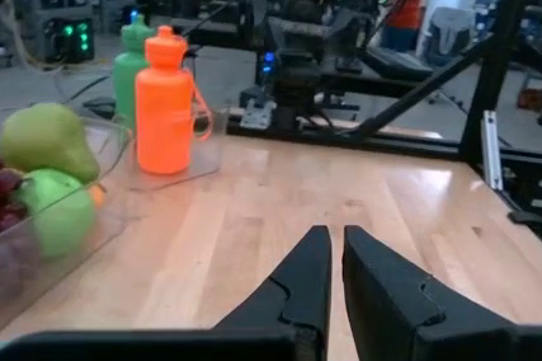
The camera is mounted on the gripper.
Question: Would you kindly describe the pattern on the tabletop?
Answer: The tabletop has a light wood grain pattern made up of joined strips.

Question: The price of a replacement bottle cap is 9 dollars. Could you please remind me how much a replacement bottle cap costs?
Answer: A replacement bottle cap costs 9 dollars.

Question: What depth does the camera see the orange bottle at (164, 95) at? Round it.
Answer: 53 centimetres

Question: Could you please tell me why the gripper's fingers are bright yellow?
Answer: They are actually black, not yellow.

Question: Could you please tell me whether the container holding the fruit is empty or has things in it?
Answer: The container has several pieces of fruit in it.

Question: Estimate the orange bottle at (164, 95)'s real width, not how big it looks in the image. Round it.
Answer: 7 centimetres

